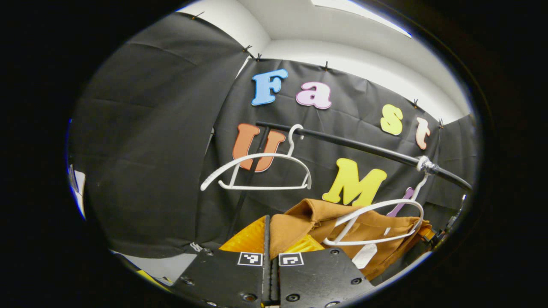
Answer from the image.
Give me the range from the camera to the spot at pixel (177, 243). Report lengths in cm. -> 65.3 cm.
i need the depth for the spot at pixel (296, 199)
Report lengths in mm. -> Around 705 mm.
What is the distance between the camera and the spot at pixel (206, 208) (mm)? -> Somewhere near 802 mm.
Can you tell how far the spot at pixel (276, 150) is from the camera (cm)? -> Close to 76.4 cm.
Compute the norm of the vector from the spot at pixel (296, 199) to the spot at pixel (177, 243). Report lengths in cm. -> Estimated: 101.7 cm.
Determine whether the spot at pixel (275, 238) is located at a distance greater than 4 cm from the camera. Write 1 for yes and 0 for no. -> 1
